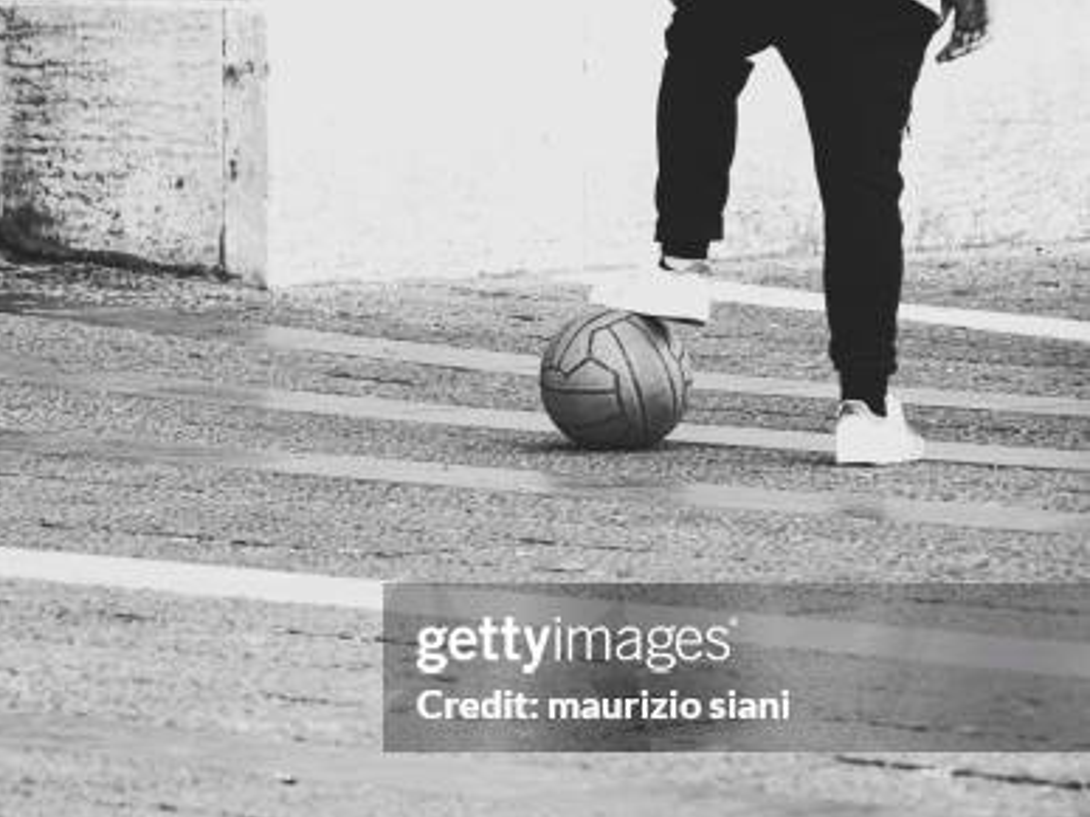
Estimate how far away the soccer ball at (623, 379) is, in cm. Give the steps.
Edges: (537, 379), (690, 379)
Physical span: about 31.4 cm
Span in pixels = 690 - 537 = 153 px
Focal length: about 7600 px
Depth = focal length * physical span / span in pixels = 7600 * 31.4 / 153 = 1559.7 cm
